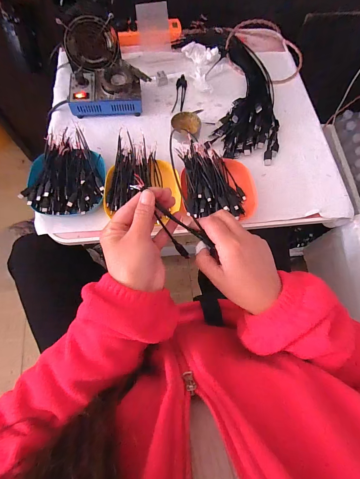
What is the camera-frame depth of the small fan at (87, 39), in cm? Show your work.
Edge pixels: (63, 43), (119, 43)
Actual size across the view ≈ 12.6 cm
Size in pixels = 119 − 63 = 56 px
Focal length ≈ 250 px
Distance = focal length × actual size ÷ size in pixels = 250 × 12.6 ÷ 56 = 56.2 cm
